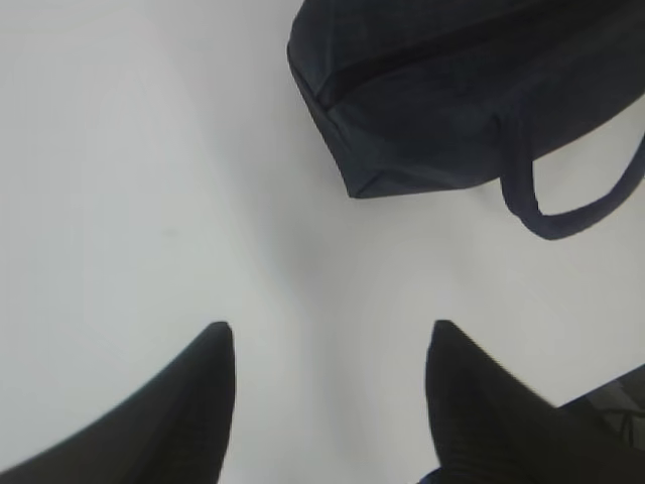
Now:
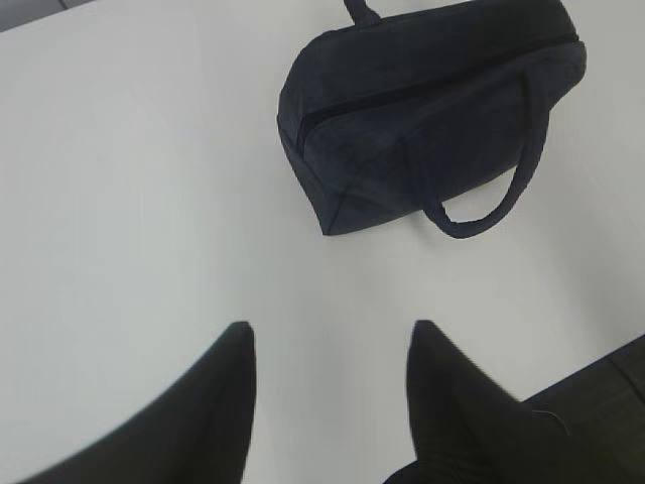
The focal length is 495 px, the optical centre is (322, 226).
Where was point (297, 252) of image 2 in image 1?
[317, 220]
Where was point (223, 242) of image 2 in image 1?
[221, 209]
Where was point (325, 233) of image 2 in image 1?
[352, 195]
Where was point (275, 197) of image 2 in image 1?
[286, 145]
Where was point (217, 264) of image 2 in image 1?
[216, 238]
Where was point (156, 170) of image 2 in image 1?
[125, 112]
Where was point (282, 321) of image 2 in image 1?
[301, 306]
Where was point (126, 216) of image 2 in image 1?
[92, 176]
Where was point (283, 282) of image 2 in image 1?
[301, 259]
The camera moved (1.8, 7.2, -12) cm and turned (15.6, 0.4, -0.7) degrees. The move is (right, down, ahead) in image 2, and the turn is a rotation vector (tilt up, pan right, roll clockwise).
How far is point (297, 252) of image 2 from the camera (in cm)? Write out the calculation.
In image 1: (317, 220)
Lens distortion: small
Without the rotation = (317, 220) rotated by (-15.6, -0.4, 0.7) degrees = (313, 358)
Shift in y = 358 - 252 = 106 px
Pixels from centre = 358 - 226 = 132 px
Depth = (focal length · move down - pixels from centre · move ahead) / shift = (495 · 7.2 - 132 · (-12)) / 106 = (3564 - (-1584)) / 106 = 5148 / 106 = 48.6 cm
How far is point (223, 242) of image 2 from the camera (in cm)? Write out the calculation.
In image 1: (221, 209)
Lens distortion: small
Without the rotation = (221, 209) rotated by (-15.6, -0.4, 0.7) degrees = (214, 345)
Shift in y = 345 - 242 = 103 px
Pixels from centre = 345 - 226 = 119 px
Depth = (focal length · move down - pixels from centre · move ahead) / shift = (495 · 7.2 - 119 · (-12)) / 103 = (3564 - (-1428)) / 103 = 4992 / 103 = 48.5 cm
